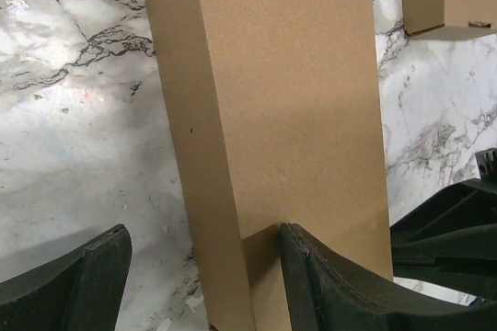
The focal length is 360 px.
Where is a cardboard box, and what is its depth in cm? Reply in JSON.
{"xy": [264, 43], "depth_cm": 13.8}
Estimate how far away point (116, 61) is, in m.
0.156
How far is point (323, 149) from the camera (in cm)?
15.9
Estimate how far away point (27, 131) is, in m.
0.138
